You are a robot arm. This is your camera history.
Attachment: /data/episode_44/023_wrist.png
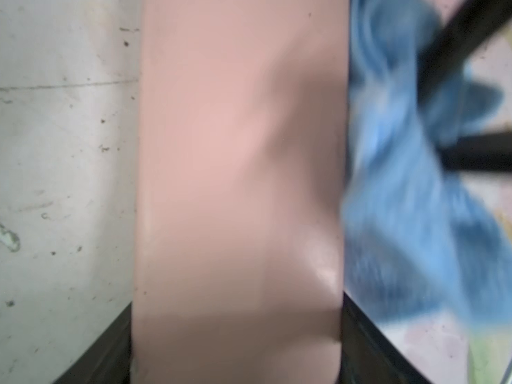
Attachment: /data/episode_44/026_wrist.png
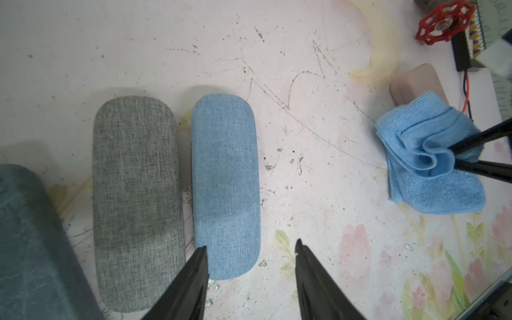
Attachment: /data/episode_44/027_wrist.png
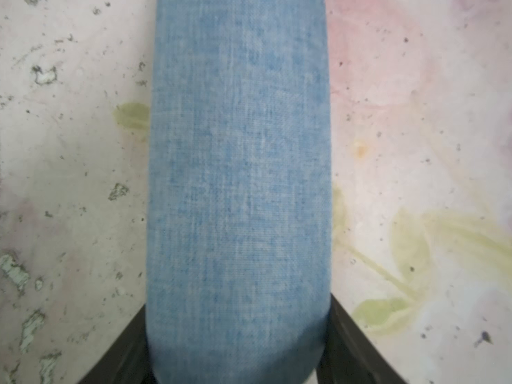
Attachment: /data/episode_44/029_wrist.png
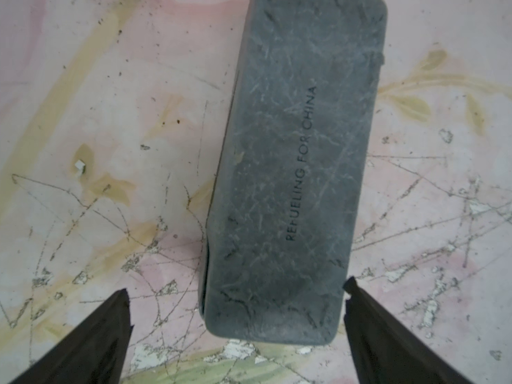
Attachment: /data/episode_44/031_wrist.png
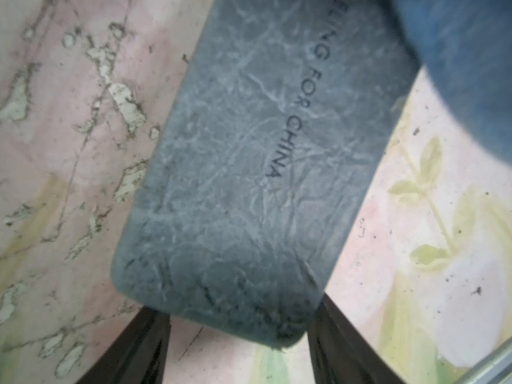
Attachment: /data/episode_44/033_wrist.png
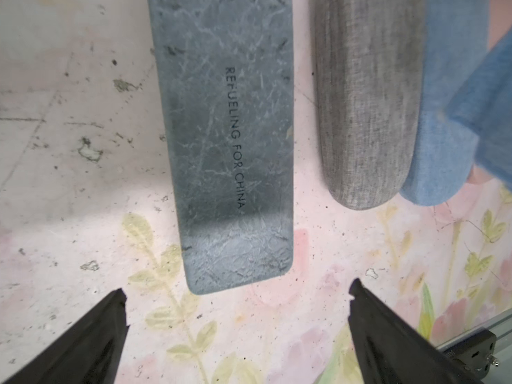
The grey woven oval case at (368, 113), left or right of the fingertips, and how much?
I'd say 0.075 metres right.
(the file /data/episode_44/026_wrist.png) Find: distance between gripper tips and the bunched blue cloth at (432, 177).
The gap is 0.264 metres.
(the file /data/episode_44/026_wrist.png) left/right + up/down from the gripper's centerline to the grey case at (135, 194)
0.089 metres left and 0.003 metres up to line up with the grey case at (135, 194).
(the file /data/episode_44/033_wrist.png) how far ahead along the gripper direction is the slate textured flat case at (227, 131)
Approximately 0.046 metres.
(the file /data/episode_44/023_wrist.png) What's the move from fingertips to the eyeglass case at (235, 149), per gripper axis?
That's 0.001 metres left, 0.061 metres up and 0.007 metres forward.
